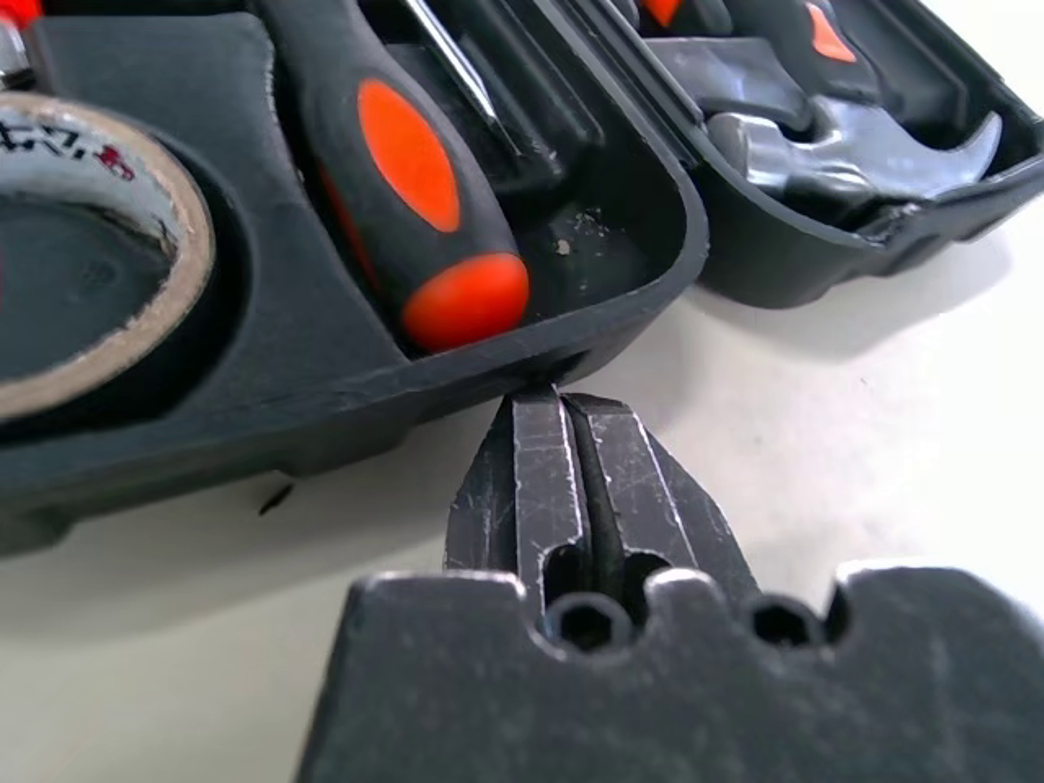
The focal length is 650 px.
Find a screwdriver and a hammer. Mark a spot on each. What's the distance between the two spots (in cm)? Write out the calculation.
Screwdriver: at (426, 227), depth ≈ 10.1 cm
Hammer: at (860, 159), depth ≈ 14.7 cm
Difference across the image ≈ 9.8 cm
Depth difference = 14.7 − 10.1 = 4.6 cm
Total distance = √(difference across the image² + depth difference²) = √(9.8² + 4.6²) = 10.8 cm
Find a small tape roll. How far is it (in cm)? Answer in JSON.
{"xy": [70, 154], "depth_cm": 9.2}
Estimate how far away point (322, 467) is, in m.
0.086
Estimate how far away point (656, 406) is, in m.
0.132
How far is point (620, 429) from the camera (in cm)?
8.1
